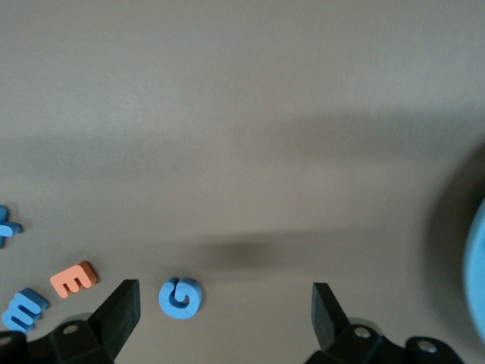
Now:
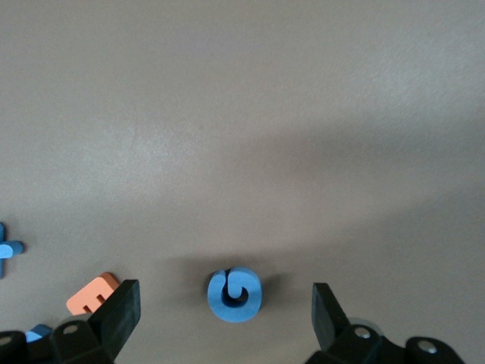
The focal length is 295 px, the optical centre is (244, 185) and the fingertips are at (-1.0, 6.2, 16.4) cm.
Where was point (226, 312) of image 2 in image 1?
[171, 310]
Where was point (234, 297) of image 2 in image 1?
[179, 301]
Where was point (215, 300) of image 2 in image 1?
[164, 300]
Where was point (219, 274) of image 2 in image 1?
[170, 282]
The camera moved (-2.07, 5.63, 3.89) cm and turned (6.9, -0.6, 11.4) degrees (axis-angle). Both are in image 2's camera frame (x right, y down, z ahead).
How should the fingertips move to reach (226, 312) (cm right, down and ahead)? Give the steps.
In image 1: (171, 310)
Lens distortion: small
With the camera's turn undone = (171, 310) rotated by (-6.9, 0.6, -11.4) degrees = (201, 367)
Parallax in y = 367 − 312 = 55 px
Pixels from centre = 367 − 185 = 182 px
Depth = (focal length × move down − pixels from centre × move ahead) / parallax = (295 × 5.63 − 182 × 3.89) / 55 = (1660.85 − 707.98) / 55 = 952.87 / 55 = 17.3 cm
Right of the camera = (x − centre x) × depth / focal length = (226 − 244) × 17.3 / 295 = -1.1 cm
Down from the camera = (y − centre y) × depth / focal length = (312 − 185) × 17.3 / 295 = 7.4 cm
From the fingertips = (right, down, depth) − fingertips = (-1.1, 7.4, 17.3) − (-1.0, 6.2, 16.4) = (-0.1, 1.2, 0.9) cm
Between the fingers? maybe
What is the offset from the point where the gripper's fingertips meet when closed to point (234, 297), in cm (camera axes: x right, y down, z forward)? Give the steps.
In image 1: (179, 301)
Lens distortion: small
With the camera's turn undone = (179, 301) rotated by (-6.9, 0.6, -11.4) degrees = (208, 355)
Parallax in y = 355 − 297 = 58 px
Pixels from centre = 355 − 185 = 170 px
Depth = (focal length × move down − pixels from centre × move ahead) / parallax = (295 × 5.63 − 170 × 3.89) / 58 = (1660.85 − 661.3) / 58 = 999.55 / 58 = 17.2 cm
Right of the camera = (x − centre x) × depth / focal length = (234 − 244) × 17.2 / 295 = -0.6 cm
Down from the camera = (y − centre y) × depth / focal length = (297 − 185) × 17.2 / 295 = 6.5 cm
From the fingertips = (right, down, depth) − fingertips = (-0.6, 6.5, 17.2) − (-1.0, 6.2, 16.4) = (0.4, 0.3, 0.8) cm
Between the fingers? maybe
